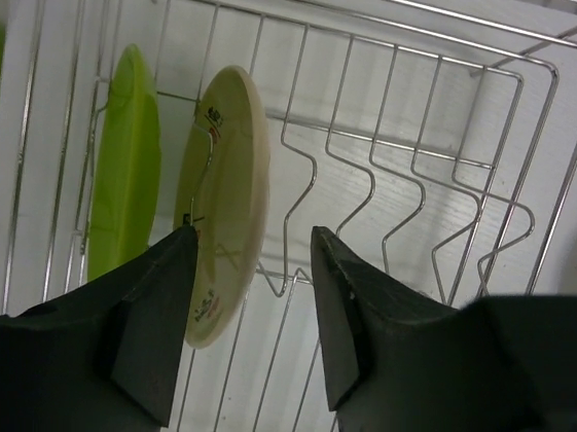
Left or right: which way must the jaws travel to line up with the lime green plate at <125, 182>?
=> Left
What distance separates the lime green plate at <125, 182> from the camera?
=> 18.2 cm
